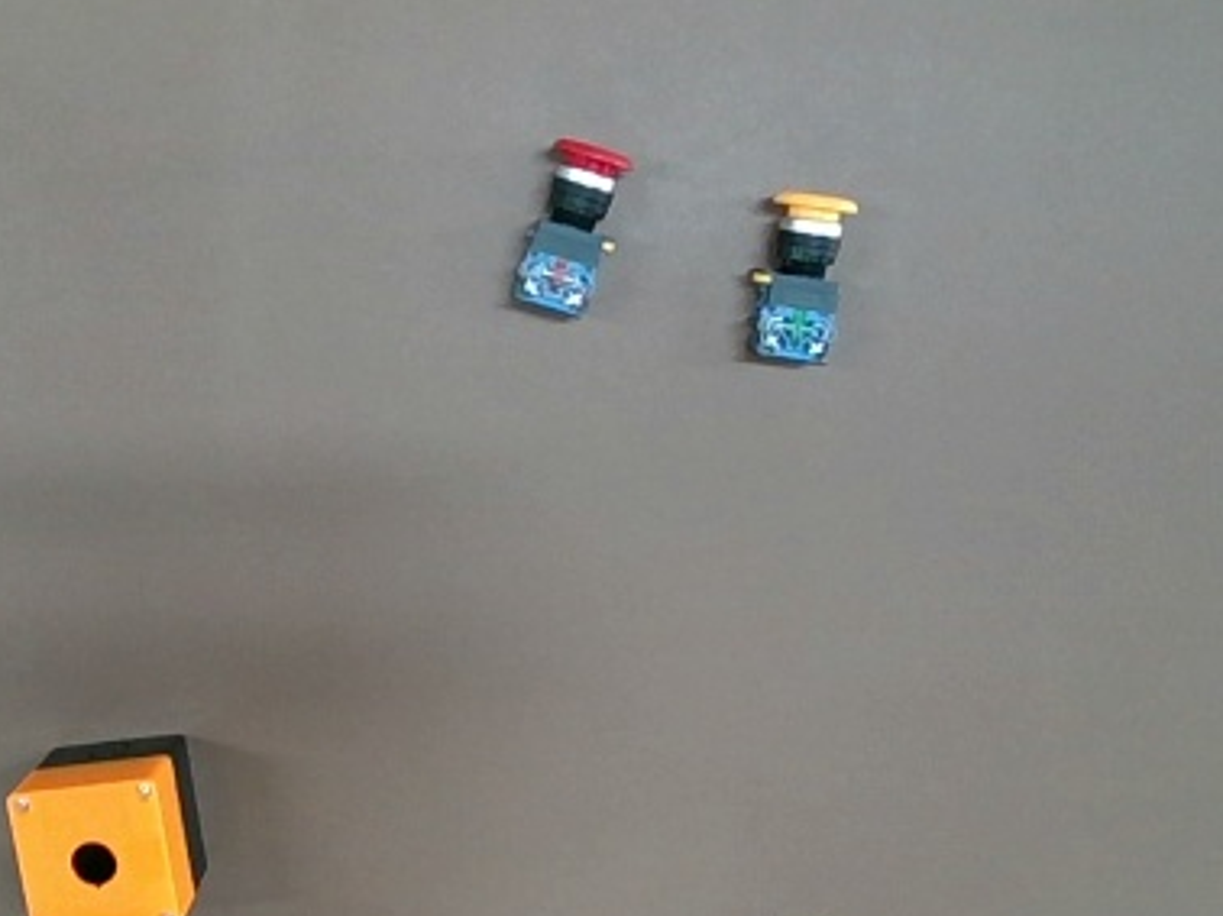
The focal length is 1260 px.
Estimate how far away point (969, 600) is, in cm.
62.5
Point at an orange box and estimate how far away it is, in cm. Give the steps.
Pixel: (108, 846)
Edges: (17, 854), (199, 828)
Apparent size = √((199 − 17)² + (854 − 828)²) = 184 px
True size ≈ 8.6 cm
Distance from the camera = focal length × true size ÷ apparent size = 1260 × 8.6 ÷ 184 = 58.9 cm
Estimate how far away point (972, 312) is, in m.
0.60
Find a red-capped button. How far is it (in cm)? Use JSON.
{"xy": [571, 150], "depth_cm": 57.3}
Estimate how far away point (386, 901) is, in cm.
65.4
